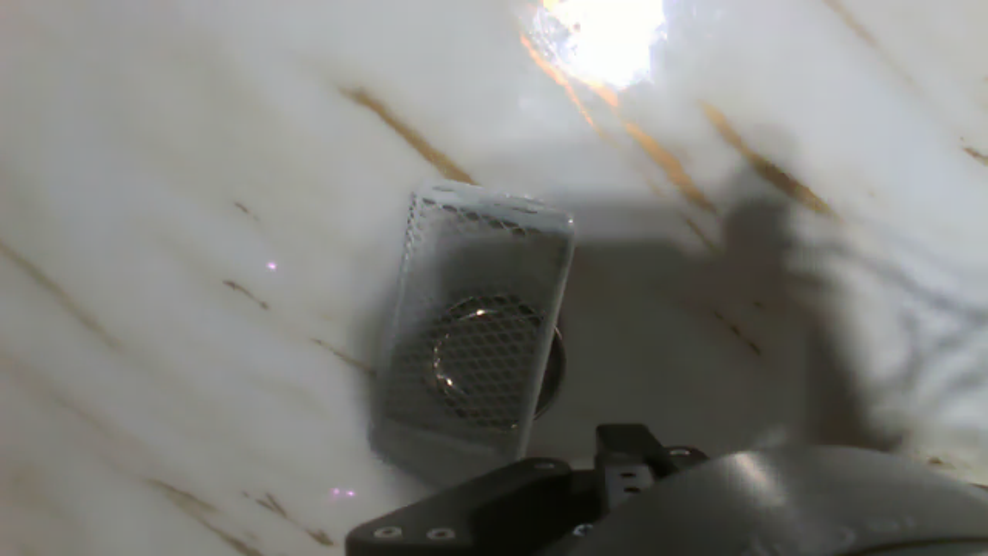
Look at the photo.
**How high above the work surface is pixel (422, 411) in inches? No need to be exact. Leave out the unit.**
0

